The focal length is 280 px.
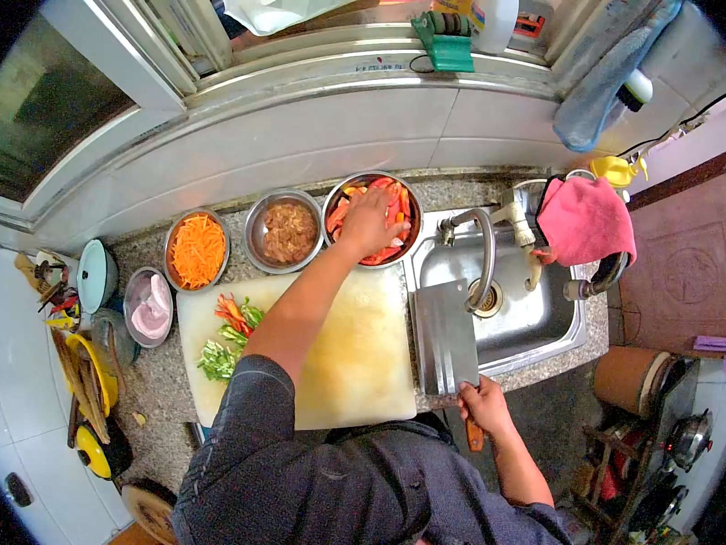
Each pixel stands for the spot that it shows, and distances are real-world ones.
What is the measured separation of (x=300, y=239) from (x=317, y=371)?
0.29 meters

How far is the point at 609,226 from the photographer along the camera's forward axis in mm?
316

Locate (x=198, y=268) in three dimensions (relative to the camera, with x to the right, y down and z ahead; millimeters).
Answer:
(-384, -11, 569)

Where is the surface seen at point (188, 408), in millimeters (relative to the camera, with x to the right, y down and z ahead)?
(-474, 362, 579)

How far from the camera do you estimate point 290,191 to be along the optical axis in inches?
22.49

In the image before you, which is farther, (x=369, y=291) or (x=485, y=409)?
(x=369, y=291)

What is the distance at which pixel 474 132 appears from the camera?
0.58 meters

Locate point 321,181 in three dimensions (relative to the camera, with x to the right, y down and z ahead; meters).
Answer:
(-0.091, -0.200, 0.591)

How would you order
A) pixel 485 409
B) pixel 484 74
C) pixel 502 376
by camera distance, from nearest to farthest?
pixel 484 74 < pixel 485 409 < pixel 502 376

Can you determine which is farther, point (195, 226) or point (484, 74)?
point (195, 226)

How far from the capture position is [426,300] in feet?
1.73

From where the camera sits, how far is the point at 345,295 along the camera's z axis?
58.1cm

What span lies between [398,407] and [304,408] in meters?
0.20

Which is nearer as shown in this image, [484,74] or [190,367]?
[484,74]

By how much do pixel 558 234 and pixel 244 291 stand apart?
669mm

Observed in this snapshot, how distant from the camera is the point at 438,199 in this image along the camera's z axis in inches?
24.55

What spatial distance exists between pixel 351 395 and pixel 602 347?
2.402ft

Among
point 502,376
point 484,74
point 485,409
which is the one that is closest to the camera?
point 484,74

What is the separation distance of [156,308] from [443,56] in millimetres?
797

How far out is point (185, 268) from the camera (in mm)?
566

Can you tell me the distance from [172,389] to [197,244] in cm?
41.1

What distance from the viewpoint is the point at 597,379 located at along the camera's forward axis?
1.26 meters

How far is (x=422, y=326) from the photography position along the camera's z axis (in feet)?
1.70
